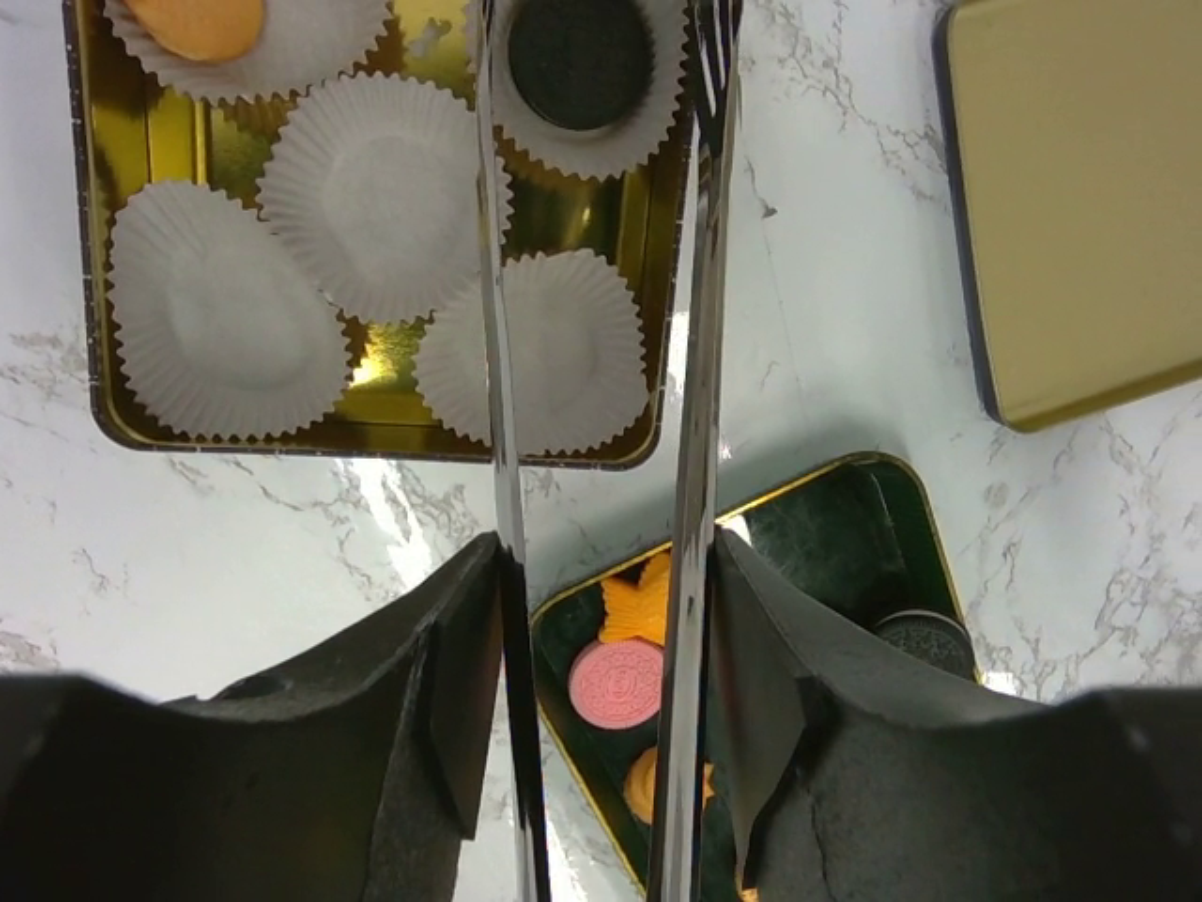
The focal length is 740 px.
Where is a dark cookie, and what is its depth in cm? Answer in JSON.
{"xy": [579, 62], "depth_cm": 23.2}
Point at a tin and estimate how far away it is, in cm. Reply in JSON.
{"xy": [87, 226], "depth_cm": 20.2}
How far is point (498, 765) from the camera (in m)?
0.328
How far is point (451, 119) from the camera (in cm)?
22.9
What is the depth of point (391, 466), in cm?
28.5
